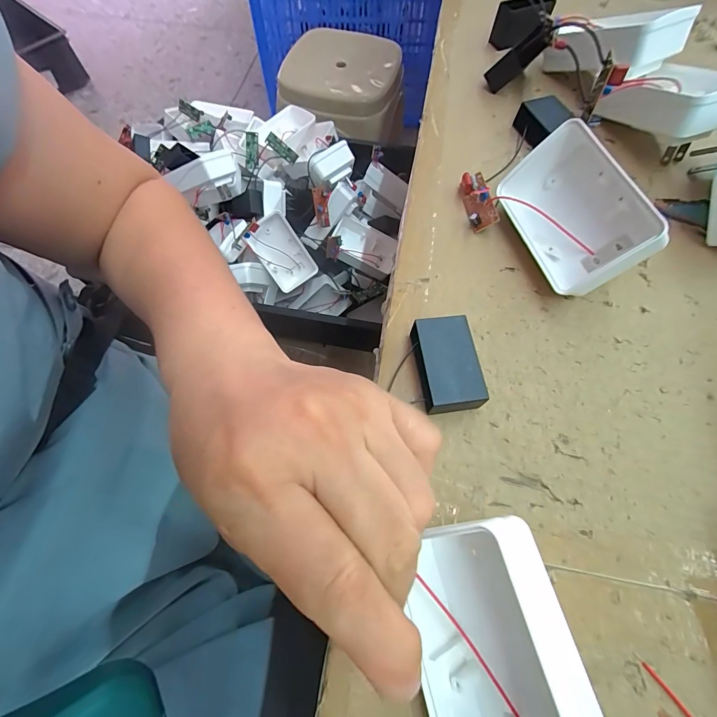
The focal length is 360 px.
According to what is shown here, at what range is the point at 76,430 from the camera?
10.01 inches

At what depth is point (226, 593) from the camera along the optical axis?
37.2cm

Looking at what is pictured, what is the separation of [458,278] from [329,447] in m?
0.16

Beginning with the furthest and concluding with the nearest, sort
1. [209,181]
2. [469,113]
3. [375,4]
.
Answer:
[375,4]
[209,181]
[469,113]

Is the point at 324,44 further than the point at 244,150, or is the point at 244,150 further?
the point at 324,44

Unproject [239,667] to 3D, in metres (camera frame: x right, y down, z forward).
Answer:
(-0.103, 0.268, 0.310)

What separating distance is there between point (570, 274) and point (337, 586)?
22.2cm

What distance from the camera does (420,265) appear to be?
22.5cm

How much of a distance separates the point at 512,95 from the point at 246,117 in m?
0.40

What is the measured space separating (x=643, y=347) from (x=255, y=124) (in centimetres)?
55.9

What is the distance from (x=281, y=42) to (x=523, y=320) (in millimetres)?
1529

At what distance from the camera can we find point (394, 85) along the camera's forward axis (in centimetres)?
90.7

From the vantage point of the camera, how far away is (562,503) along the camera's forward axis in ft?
0.56

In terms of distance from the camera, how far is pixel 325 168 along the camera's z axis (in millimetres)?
444

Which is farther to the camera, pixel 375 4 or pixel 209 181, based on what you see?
pixel 375 4

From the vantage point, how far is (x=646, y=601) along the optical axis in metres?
0.16

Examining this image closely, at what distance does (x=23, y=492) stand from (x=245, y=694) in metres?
0.24

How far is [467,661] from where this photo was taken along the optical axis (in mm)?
143

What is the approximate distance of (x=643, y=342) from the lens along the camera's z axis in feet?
0.68

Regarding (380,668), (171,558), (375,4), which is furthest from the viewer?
(375,4)

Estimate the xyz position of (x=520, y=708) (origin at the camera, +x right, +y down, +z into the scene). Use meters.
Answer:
(0.058, 0.125, 0.128)

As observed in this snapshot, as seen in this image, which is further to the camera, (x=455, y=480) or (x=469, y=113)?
(x=469, y=113)

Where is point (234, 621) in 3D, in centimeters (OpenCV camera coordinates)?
(-12.0, 25.4, 34.6)
